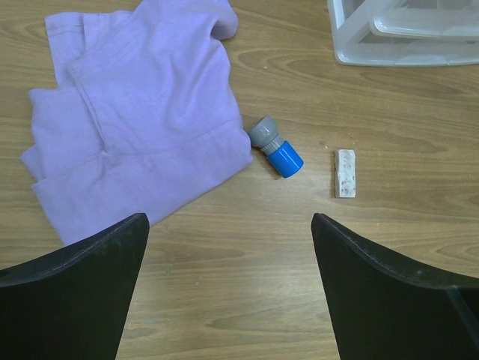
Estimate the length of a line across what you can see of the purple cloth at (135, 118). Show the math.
Real size ≈ 18.1 cm
Endpoints: (32, 129), (238, 108)
Size in the image = √((238 - 32)² + (129 - 108)²) = 207 px
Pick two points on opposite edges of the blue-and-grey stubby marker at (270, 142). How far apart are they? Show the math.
Real size ≈ 6.3 cm
Endpoints: (257, 124), (293, 174)
Size in the image = √((293 - 257)² + (174 - 124)²) = 62 px
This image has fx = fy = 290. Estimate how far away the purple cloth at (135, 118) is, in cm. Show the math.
Depth = focal length · real size / size in the image = 290 · 18.1 / 207 = 25.4 cm
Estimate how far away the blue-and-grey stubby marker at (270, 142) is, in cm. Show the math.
Depth = focal length · real size / size in the image = 290 · 6.3 / 62 = 29.5 cm
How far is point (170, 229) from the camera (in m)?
0.296
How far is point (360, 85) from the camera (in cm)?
35.5
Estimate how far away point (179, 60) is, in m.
0.266
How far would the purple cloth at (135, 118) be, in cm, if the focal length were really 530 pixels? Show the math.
Depth = focal length · real size / size in the image = 530 · 18.1 / 207 = 46.3 cm
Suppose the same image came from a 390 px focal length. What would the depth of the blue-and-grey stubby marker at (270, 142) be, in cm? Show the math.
Depth = focal length · real size / size in the image = 390 · 6.3 / 62 = 39.6 cm
